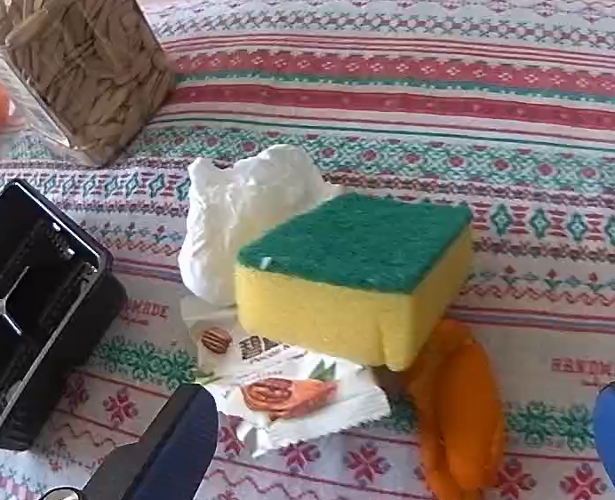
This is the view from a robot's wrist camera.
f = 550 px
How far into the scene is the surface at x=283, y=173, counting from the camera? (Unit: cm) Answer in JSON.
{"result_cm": 25.4}
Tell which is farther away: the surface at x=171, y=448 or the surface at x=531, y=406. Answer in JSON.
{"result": "surface at x=531, y=406"}
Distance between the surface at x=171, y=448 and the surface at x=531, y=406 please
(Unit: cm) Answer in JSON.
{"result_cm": 15.4}
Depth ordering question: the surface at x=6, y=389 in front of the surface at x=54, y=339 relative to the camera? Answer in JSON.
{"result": false}
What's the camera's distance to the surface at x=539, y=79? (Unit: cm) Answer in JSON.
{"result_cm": 27.3}
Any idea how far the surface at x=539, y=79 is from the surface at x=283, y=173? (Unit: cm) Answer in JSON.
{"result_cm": 15.1}
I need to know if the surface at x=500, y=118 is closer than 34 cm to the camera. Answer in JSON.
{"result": true}
